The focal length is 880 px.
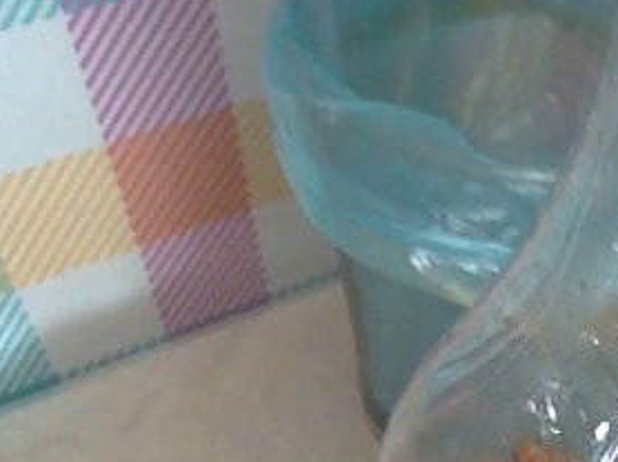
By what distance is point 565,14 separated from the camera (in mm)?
546

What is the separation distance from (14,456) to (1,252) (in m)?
0.14

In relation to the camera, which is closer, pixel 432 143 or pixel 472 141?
pixel 432 143

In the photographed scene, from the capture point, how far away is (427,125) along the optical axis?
35.7cm

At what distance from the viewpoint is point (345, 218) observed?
0.38 meters

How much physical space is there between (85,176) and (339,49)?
0.682 ft

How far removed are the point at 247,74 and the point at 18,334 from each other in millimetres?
247

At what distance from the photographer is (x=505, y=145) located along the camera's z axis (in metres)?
0.61

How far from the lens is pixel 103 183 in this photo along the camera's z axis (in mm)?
609

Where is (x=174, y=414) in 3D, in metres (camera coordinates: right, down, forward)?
(-0.095, 0.131, 0.624)

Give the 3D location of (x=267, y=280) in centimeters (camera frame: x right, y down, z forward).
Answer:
(-3.2, 4.2, 71.6)

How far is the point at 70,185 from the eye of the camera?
1.968 feet

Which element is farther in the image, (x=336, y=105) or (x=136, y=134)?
(x=136, y=134)

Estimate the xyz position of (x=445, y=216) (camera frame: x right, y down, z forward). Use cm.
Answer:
(5.6, -0.6, 35.3)

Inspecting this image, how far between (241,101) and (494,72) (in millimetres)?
172

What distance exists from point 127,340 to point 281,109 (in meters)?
0.35

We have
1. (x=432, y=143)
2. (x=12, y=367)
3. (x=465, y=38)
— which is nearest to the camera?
(x=432, y=143)

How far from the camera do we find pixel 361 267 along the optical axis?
460 mm

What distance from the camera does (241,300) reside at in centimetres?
71.7

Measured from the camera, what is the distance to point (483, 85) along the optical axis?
588 millimetres

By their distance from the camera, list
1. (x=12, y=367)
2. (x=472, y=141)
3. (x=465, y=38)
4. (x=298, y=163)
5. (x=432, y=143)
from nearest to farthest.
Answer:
1. (x=432, y=143)
2. (x=298, y=163)
3. (x=465, y=38)
4. (x=472, y=141)
5. (x=12, y=367)

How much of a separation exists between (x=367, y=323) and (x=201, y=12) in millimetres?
223

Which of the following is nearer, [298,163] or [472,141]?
[298,163]
